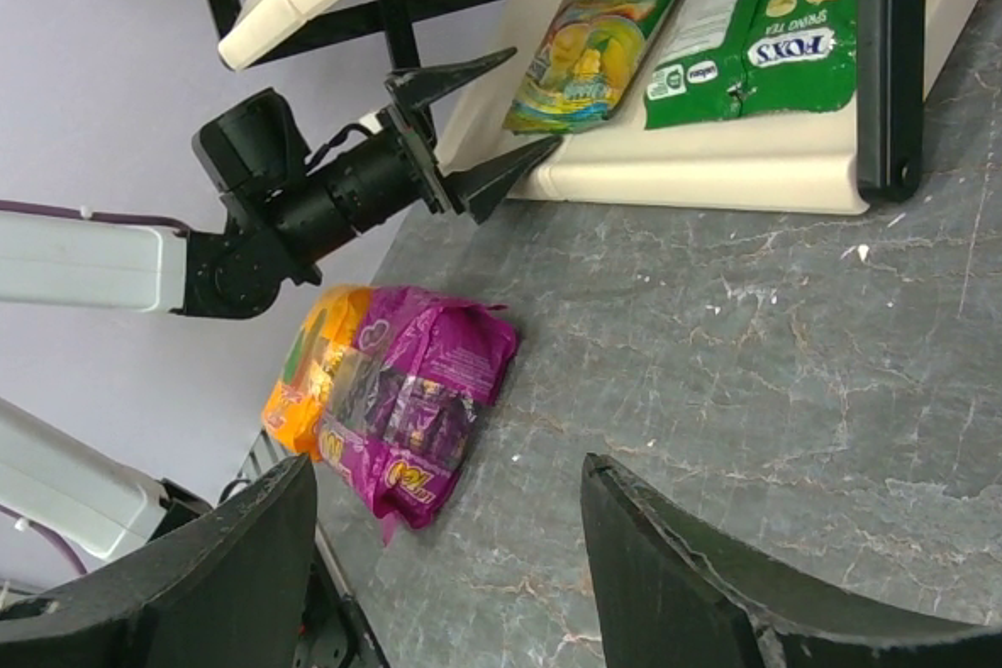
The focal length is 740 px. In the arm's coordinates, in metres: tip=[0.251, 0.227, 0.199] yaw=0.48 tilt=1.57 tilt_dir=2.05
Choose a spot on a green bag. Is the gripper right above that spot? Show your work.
Green bag: pixel (799, 55)
Spot straight below the gripper: (888, 666)
Error right in the image ~ 0.075 m (as if seen from straight overhead; perspective puts the point's pixel left of the landing spot)
Error up in the image ~ 0.246 m
Image right, in the arm's axes = (cos(yaw), sin(yaw)) = (cos(0.48), sin(0.48)) = (0.887, 0.462)
Image up, in the arm's axes = (-sin(yaw), cos(yaw)) = (-0.462, 0.887)
Move = error right * image right + error up * image up = 0.075 * (0.887, 0.462) + 0.246 * (-0.462, 0.887) = (-0.047, 0.253) m
Goal = tip + move = (0.251, 0.227) + (-0.047, 0.253) = (0.204, 0.480) m
Length of the move = sqrt((-0.047)**2 + 0.253**2) = 0.257 m
Lined up (within 0.02 m)? 0.257 >= 0.02, so no
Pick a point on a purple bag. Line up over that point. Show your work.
Purple bag: pixel (419, 377)
Spot straight below the gripper: (888, 666)
Error right in the image ~ -0.196 m
Error up in the image ~ 0.225 m
Image right, in the arm's axes = (cos(yaw), sin(yaw)) = (cos(0.48), sin(0.48)) = (0.887, 0.462)
Image up, in the arm's axes = (-sin(yaw), cos(yaw)) = (-0.462, 0.887)
Move = error right * image right + error up * image up = -0.196 * (0.887, 0.462) + 0.225 * (-0.462, 0.887) = (-0.278, 0.109) m
Goal = tip + move = (0.251, 0.227) + (-0.278, 0.109) = (-0.027, 0.336) m
Length of the move = sqrt((-0.278)**2 + 0.109**2) = 0.299 m
Lined up before moving (within 0.02 m)? 0.299 >= 0.02, so no
